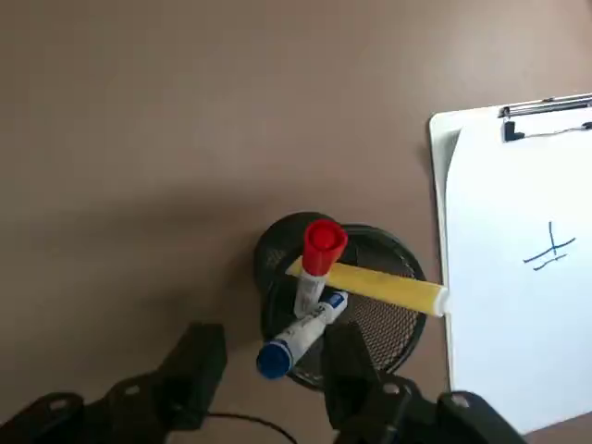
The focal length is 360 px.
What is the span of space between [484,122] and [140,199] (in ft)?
0.883

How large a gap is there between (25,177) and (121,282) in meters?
0.090

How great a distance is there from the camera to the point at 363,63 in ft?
0.864

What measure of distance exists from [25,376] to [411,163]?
1.041 feet

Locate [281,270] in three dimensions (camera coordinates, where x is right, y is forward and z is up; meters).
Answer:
(-0.008, 0.176, -0.022)

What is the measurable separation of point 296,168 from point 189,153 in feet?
0.250

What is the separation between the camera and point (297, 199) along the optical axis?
0.875 feet

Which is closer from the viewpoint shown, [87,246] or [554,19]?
[87,246]

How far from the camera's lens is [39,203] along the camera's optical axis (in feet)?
0.756

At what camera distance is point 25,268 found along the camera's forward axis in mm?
234

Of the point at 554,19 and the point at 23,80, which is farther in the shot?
the point at 554,19

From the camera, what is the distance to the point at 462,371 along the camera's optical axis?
0.318 m

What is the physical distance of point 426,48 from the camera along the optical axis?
27.2 centimetres

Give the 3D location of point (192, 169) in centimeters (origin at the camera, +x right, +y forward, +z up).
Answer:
(-7.3, 24.8, 3.9)

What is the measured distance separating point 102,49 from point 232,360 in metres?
0.233

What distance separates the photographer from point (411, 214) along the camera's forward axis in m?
0.288

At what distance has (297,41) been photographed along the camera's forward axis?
0.824 ft

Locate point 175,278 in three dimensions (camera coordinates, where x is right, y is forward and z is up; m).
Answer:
(-0.088, 0.256, -0.038)

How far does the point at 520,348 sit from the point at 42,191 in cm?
40.8

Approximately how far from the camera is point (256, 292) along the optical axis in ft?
0.885

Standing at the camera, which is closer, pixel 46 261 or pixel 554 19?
pixel 46 261
